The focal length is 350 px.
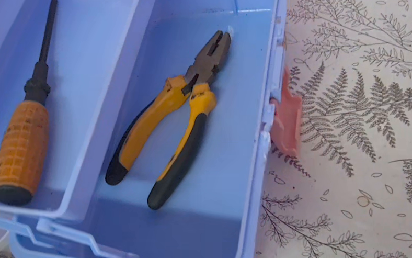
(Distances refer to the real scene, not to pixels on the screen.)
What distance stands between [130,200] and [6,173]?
0.339 ft

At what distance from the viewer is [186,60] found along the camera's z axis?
0.344 m

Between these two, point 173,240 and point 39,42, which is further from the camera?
point 39,42

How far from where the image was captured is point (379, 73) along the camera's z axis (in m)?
0.294

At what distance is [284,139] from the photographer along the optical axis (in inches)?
10.55

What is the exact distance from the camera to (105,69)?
0.256m

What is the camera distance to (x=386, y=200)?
242 millimetres

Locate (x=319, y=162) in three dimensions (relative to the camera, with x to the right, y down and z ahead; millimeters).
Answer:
(85, 25, 267)

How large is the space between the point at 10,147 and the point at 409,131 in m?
0.272

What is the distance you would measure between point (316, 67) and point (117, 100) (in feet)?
0.579

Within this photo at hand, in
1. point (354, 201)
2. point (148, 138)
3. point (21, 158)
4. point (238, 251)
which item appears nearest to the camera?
point (238, 251)

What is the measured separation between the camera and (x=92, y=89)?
0.817 ft

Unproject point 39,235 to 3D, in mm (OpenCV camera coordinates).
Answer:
(-97, 58, 198)

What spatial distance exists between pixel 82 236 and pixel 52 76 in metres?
0.130

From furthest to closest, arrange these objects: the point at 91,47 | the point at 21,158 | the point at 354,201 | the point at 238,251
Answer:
the point at 91,47
the point at 354,201
the point at 21,158
the point at 238,251

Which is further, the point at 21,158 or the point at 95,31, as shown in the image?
the point at 95,31

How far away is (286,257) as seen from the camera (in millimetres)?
238

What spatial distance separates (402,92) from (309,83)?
0.232 feet

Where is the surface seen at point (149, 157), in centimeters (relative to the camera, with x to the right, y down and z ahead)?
(-4.9, 2.4, 29.9)

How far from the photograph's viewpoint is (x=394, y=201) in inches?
9.47

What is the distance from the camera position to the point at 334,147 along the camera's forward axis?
0.270m

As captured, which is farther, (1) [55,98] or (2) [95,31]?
(2) [95,31]

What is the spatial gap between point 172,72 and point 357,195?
0.191 meters
